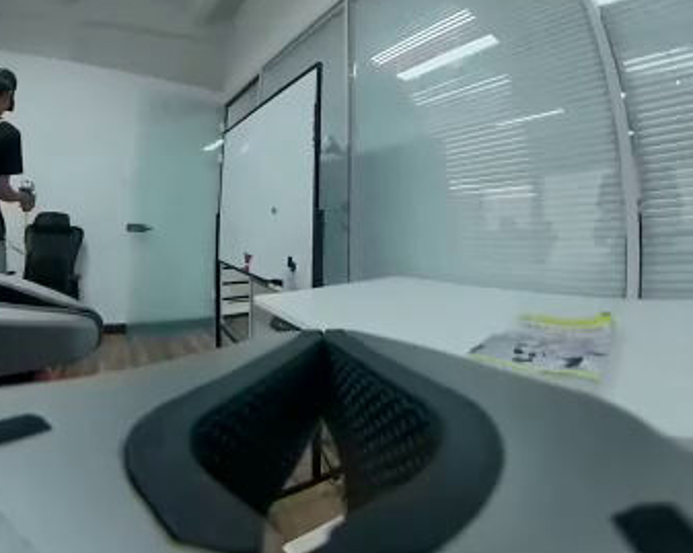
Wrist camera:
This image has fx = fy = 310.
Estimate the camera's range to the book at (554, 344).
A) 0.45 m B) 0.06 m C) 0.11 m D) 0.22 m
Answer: A
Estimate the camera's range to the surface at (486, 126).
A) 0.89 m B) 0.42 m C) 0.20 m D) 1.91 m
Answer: A
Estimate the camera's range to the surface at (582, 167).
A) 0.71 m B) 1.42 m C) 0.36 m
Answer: A
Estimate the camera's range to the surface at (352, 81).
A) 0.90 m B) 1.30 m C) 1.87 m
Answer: B
